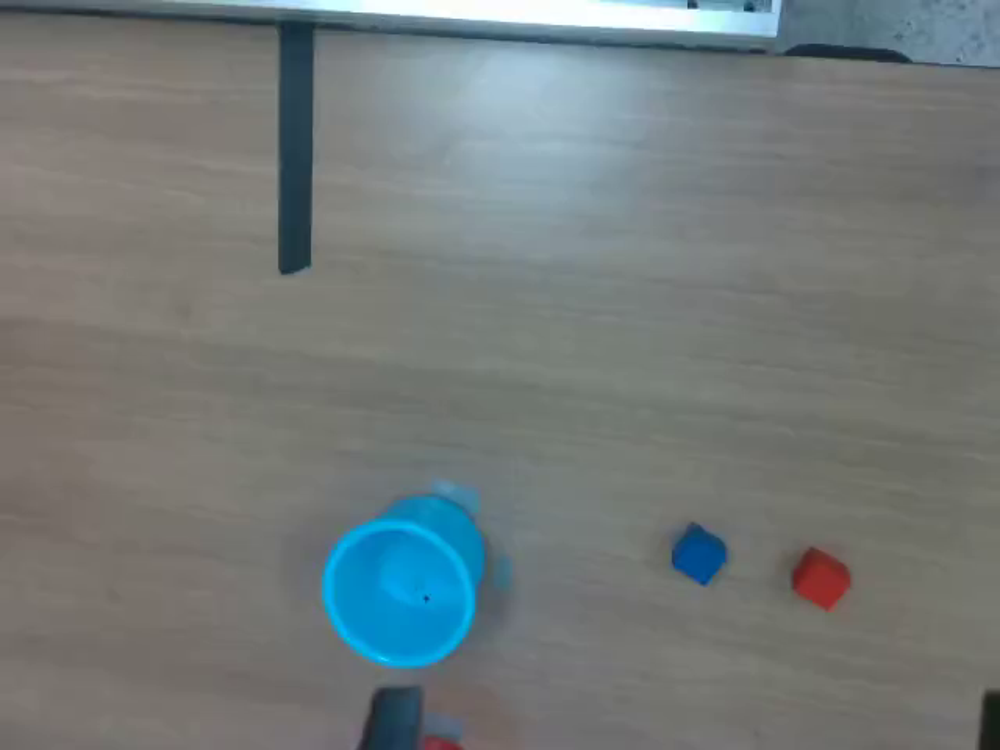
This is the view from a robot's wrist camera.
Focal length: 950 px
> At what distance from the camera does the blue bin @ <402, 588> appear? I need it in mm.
677
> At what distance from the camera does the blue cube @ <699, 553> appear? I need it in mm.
607
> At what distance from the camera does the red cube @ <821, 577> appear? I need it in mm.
595
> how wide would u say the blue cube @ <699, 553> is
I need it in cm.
3.2
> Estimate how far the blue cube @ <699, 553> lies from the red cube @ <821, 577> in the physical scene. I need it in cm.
7.4
